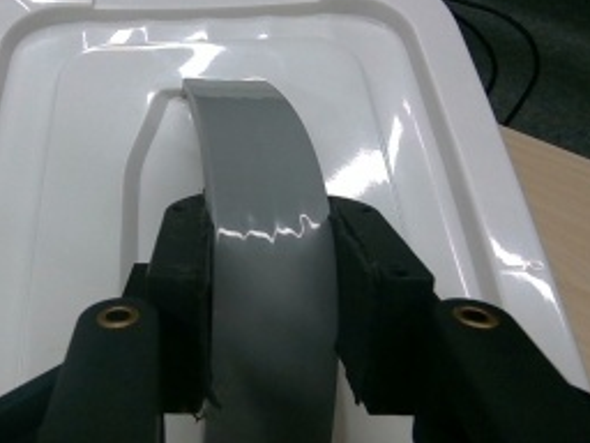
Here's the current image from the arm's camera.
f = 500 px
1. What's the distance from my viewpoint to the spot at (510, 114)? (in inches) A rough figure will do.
54 inches
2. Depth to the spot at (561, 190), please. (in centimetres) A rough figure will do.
41 centimetres
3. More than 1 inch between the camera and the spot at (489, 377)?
yes
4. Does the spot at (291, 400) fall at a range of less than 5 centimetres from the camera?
no
